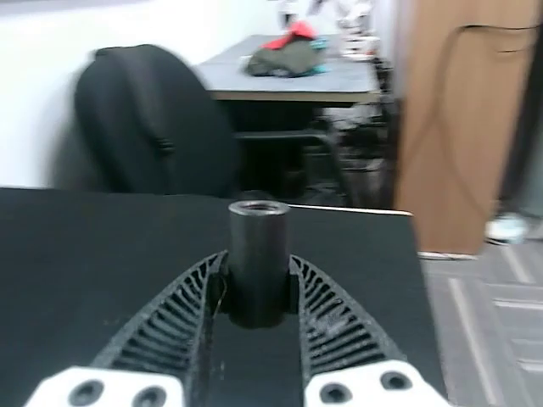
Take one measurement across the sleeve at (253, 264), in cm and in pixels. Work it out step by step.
True size ≈ 2.0 cm
Edges: (227, 264), (289, 264)
Size in the image = 289 − 227 = 62 px
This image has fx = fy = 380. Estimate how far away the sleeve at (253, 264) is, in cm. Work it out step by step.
Distance = focal length × true size / size in the image = 380 × 2.0 / 62 = 12.3 cm
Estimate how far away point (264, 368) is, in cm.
32.3
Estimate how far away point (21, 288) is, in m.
0.399
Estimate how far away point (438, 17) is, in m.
1.117
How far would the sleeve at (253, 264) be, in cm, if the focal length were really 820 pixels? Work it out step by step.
Distance = focal length × true size / size in the image = 820 × 2.0 / 62 = 26.5 cm
